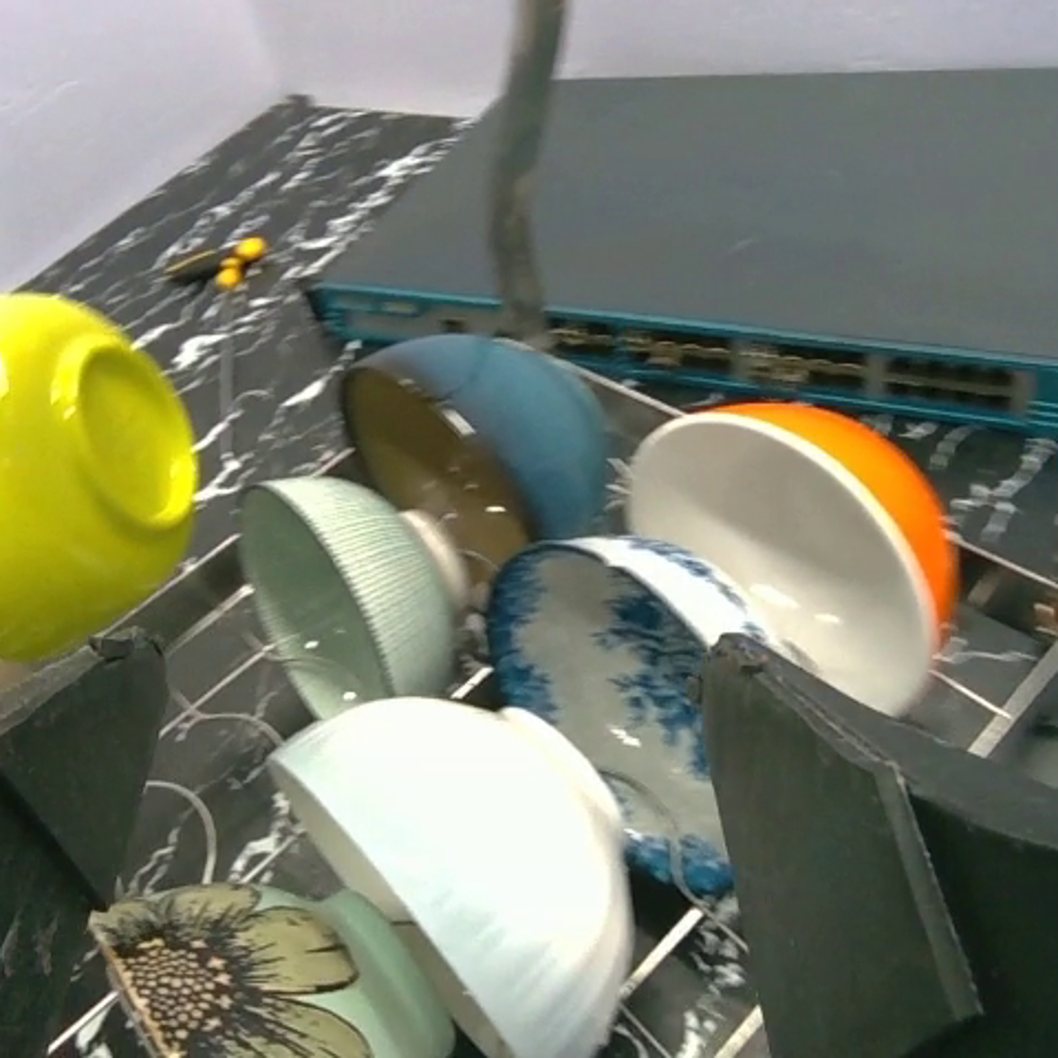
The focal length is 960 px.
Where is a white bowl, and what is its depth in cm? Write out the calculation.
Location: (450, 803)
Edge pixels: (367, 703), (616, 1006)
Size in the image = √((616 - 367)² + (1006 - 703)²) = 392 px
Real size ≈ 9.8 cm
Depth = focal length · real size / size in the image = 960 · 9.8 / 392 = 24.0 cm
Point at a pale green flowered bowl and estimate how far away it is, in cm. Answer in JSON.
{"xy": [347, 563], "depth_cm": 32.0}
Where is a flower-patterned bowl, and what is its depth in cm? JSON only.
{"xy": [256, 970], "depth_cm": 23.5}
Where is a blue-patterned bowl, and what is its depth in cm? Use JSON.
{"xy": [613, 607], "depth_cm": 30.9}
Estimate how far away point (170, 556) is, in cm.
28.7
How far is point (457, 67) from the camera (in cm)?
84.5
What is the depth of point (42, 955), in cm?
10.7
